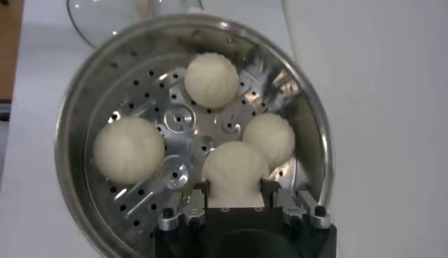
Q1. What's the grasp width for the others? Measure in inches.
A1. 2.8

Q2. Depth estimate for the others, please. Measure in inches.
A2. 9.1

